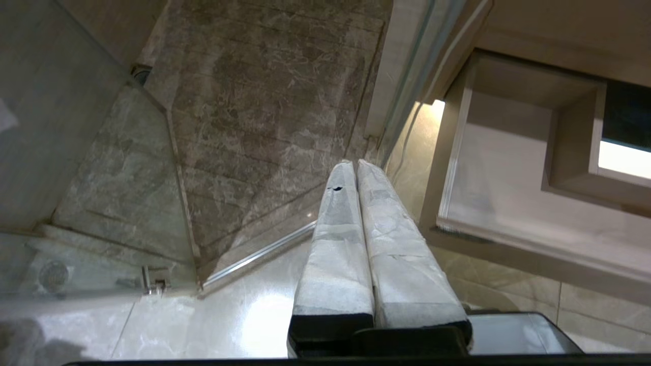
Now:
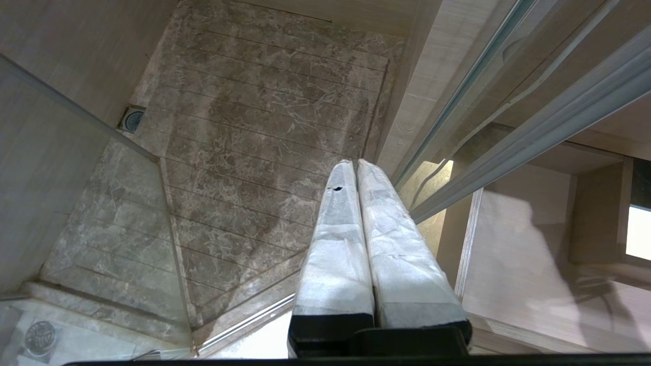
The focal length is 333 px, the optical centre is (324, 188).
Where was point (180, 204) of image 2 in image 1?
[185, 153]
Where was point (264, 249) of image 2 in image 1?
[265, 194]
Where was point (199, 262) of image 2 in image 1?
[203, 206]
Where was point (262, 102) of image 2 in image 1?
[264, 61]
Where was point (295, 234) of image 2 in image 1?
[295, 180]
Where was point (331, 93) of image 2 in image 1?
[329, 52]
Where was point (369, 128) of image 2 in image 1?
[366, 84]
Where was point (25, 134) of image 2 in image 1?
[46, 42]
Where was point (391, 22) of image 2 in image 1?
out of view
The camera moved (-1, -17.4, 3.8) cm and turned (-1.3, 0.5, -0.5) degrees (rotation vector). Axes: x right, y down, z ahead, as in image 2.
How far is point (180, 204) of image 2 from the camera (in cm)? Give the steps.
Match in image 1: (185, 153)
Lens distortion: small
With the camera's turn undone = (185, 153) rotated by (1.3, -0.5, 0.5) degrees = (182, 144)
Shift in y = 144 − 204 = -60 px
Pixels from centre = 144 − 188 = -44 px
Depth = (focal length × move down − pixels from centre × move ahead) ÷ shift = (333 × (-17.4) − (-44) × 3.8) ÷ (-60) = (-5794.2 − (-167.2)) ÷ (-60) = -5627 ÷ (-60) = 93.8 cm
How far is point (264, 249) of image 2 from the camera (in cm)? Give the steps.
Match in image 1: (265, 194)
Lens distortion: small
With the camera's turn undone = (265, 194) rotated by (1.3, -0.5, 0.5) degrees = (262, 186)
Shift in y = 186 − 249 = -63 px
Pixels from centre = 186 − 188 = -2 px
Depth = (focal length × move down − pixels from centre × move ahead) ÷ shift = (333 × (-17.4) − (-2) × 3.8) ÷ (-63) = (-5794.2 − (-7.6)) ÷ (-63) = -5786.6 ÷ (-63) = 91.9 cm
